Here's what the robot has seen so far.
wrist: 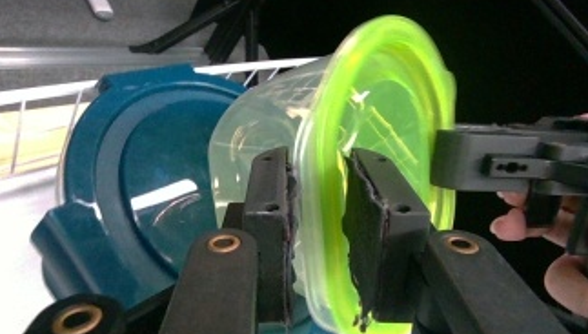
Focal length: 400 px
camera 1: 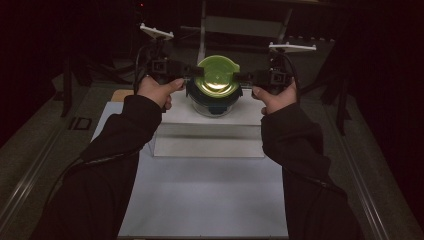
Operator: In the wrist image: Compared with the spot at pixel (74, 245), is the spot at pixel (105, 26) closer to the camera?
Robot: No.
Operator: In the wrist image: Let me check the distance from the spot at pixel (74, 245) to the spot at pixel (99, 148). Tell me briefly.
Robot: ~1.6 in
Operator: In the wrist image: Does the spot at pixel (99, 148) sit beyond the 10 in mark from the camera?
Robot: No.
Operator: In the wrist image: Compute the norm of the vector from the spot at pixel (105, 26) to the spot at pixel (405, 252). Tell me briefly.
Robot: Approximately 66.8 in.
